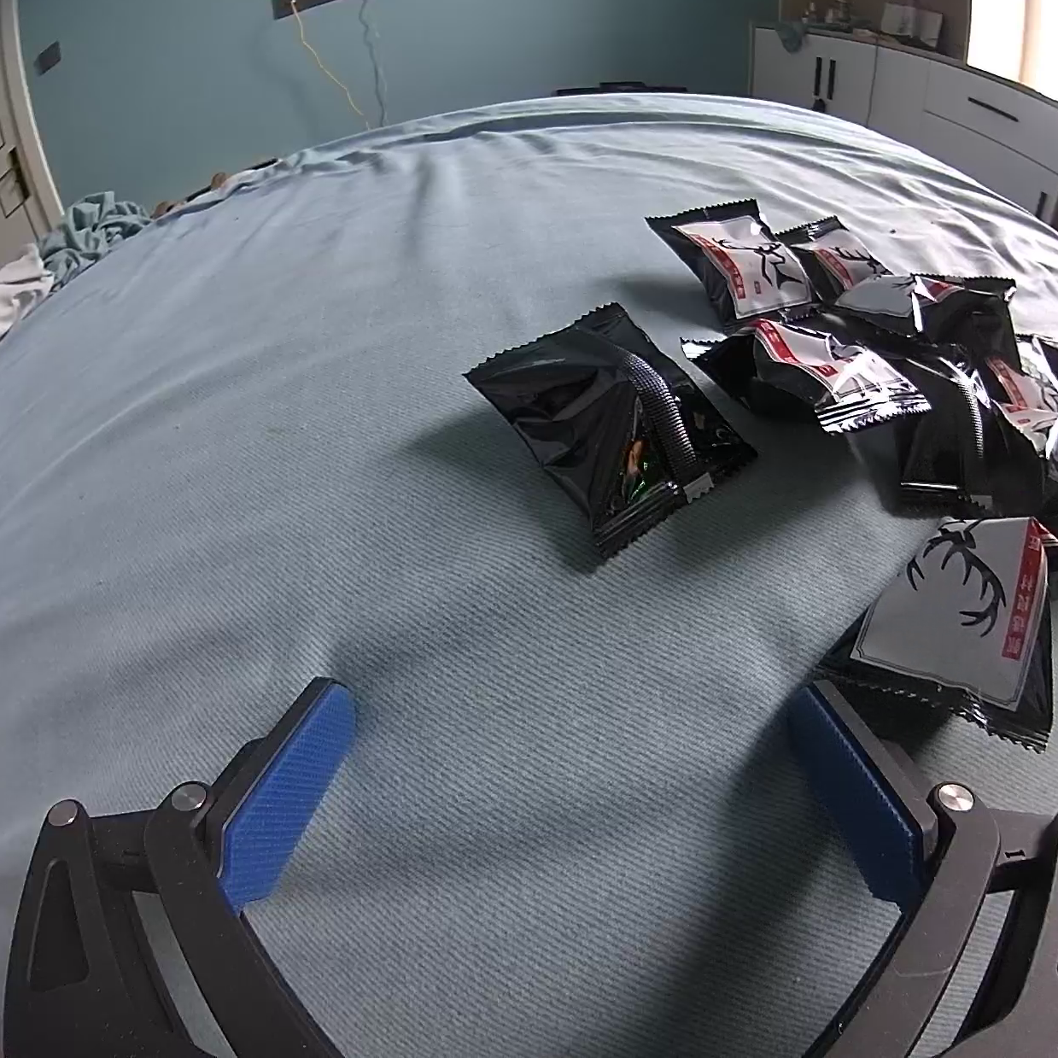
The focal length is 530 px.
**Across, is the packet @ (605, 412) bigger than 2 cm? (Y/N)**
Y.

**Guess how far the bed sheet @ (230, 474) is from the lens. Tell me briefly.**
I'd say 15.5 cm.

